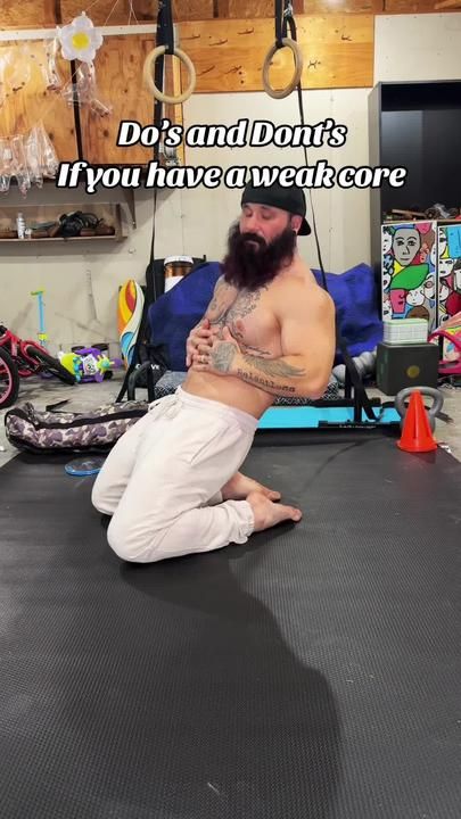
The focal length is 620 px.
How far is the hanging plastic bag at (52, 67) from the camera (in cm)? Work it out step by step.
Edges: (49, 40), (54, 91)
Physical size ≈ 35.8 cm
Size in the image = √((54 − 49)² + (91 − 40)²) = 51 px
Depth = focal length × physical size / size in the image = 620 × 35.8 / 51 = 435.2 cm
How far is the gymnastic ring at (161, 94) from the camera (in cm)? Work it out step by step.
Edges: (164, 45), (164, 104)
Physical size ≈ 20.1 cm
Size in the image = 104 − 45 = 59 px
Depth = focal length × physical size / size in the image = 620 × 20.1 / 59 = 211.2 cm
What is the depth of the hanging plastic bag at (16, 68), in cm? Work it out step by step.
Edges: (10, 45), (9, 94)
Physical size ≈ 35.2 cm
Size in the image = √((10 − 9)² + (94 − 45)²) = 49 px
Depth = focal length × physical size / size in the image = 620 × 35.2 / 49 = 445.4 cm
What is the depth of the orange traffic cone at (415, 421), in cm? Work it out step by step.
Edges: (414, 390), (433, 452)
Physical size ≈ 26.0 cm
Size in the image = √((433 − 414)² + (452 − 390)²) = 65 px
Depth = focal length × physical size / size in the image = 620 × 26.0 / 65 = 248.0 cm
